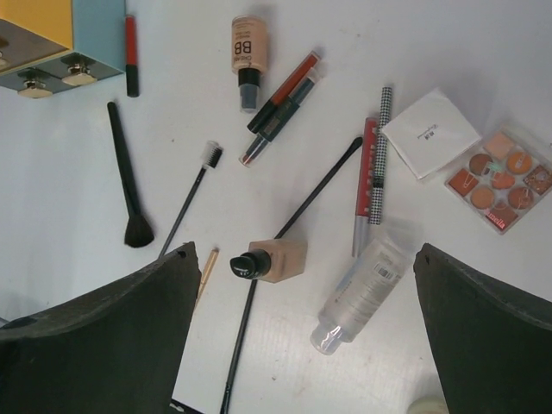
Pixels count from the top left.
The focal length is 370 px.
From the camera's view, which way should the foundation bottle at (273,260) not be slid if it is meant to get closer to the reddish-pan palette sideways: right or left? Format: JSON
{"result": "left"}

Which side of the foundation bottle at (273,260), right or left in the camera view, faces away from the reddish-pan palette? Format: JSON
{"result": "left"}

Hit the small white box at (430,134) from its right side, as seen in the image: would it move toward the picture's middle? Format: JSON
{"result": "yes"}

